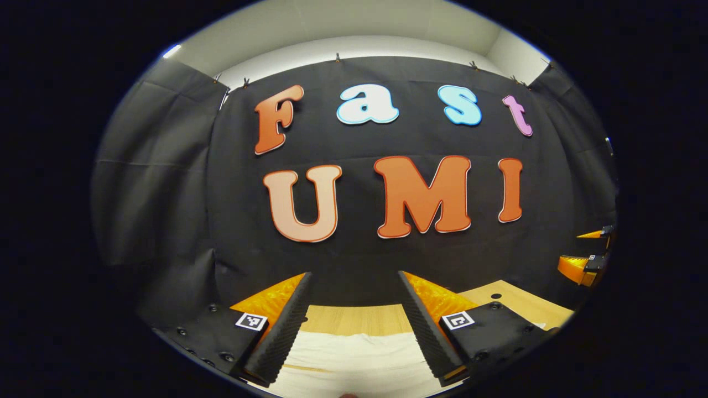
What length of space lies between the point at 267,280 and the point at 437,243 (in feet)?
2.459

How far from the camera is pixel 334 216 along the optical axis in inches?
24.07

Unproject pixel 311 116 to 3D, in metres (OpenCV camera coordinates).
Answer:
(-0.173, -0.399, 0.637)

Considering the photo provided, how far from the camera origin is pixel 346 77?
2.069ft

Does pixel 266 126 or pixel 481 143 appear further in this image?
pixel 266 126

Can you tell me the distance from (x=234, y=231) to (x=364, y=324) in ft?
2.265

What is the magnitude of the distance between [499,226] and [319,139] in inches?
33.09

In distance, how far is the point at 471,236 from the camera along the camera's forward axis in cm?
55.9

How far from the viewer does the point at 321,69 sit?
25.40 inches

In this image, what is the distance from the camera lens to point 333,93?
2.075 feet

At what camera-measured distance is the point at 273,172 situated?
2.122 ft

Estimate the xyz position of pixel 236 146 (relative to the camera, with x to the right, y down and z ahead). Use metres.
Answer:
(-0.551, -0.297, 0.667)

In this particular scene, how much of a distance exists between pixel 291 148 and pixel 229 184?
0.344m

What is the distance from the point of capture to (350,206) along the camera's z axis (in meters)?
0.604

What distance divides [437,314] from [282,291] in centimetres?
10.1

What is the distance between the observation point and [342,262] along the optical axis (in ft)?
2.095

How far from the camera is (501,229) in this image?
547mm

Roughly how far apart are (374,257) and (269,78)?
1.163 m

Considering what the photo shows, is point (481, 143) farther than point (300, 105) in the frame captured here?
No

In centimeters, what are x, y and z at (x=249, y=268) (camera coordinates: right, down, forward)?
(-46.4, 33.6, 64.1)
